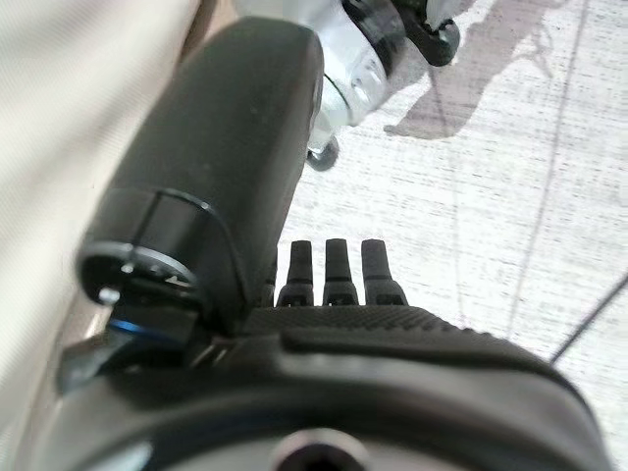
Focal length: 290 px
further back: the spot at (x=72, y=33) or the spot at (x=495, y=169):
the spot at (x=495, y=169)
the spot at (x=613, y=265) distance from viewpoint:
534 mm
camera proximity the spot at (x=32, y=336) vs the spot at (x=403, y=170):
the spot at (x=32, y=336)
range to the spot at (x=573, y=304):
546 mm
